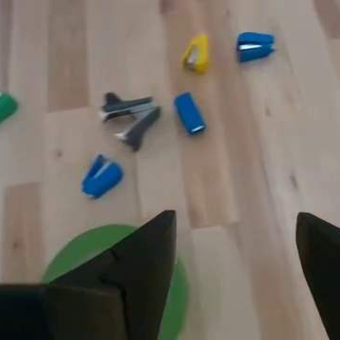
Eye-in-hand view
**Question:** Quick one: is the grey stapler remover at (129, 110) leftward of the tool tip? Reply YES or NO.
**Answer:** YES

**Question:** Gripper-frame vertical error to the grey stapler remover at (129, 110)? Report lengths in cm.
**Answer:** 0.7 cm up

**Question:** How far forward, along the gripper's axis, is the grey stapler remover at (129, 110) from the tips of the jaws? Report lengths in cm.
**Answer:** Approx. 20.6 cm

